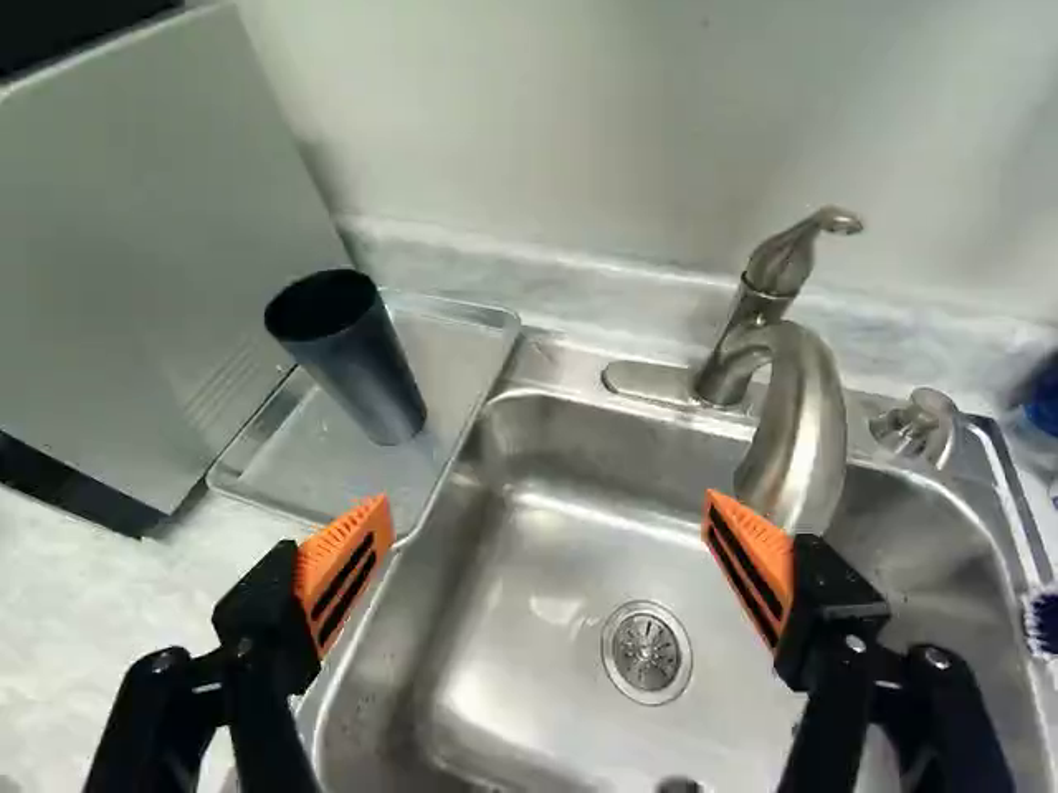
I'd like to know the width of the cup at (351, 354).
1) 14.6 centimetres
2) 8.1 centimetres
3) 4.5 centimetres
2)
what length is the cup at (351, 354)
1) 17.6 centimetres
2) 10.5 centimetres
1)
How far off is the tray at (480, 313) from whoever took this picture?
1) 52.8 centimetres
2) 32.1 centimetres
1)
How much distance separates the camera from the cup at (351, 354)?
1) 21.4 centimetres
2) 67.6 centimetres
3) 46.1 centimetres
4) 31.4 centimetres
4)
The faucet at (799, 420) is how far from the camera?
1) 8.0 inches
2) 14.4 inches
1)
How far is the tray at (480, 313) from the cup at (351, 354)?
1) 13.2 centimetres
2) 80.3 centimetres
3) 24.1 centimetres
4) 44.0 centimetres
3)
